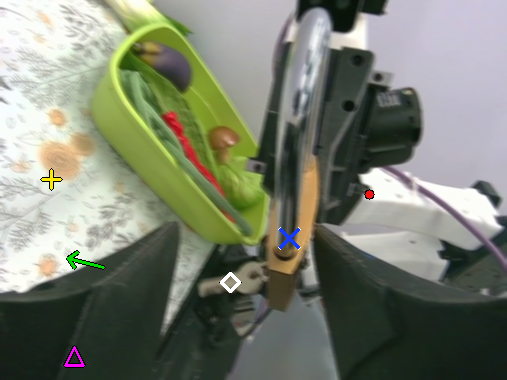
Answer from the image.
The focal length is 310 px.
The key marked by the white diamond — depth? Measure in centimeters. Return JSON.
{"estimate_cm": 47.2}
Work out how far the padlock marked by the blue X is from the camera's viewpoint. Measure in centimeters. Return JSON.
{"estimate_cm": 12.4}
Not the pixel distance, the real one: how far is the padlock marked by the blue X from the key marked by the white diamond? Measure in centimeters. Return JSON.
{"estimate_cm": 37.0}
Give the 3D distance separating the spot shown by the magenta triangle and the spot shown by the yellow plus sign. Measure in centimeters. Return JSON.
{"estimate_cm": 31.6}
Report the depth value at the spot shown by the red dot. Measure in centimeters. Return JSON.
{"estimate_cm": 33.4}
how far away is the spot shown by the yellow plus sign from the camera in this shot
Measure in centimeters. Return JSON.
{"estimate_cm": 32.4}
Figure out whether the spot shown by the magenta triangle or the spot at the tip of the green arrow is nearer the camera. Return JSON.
{"estimate": "spot shown by the magenta triangle"}
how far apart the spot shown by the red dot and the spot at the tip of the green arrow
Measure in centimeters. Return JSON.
{"estimate_cm": 31.9}
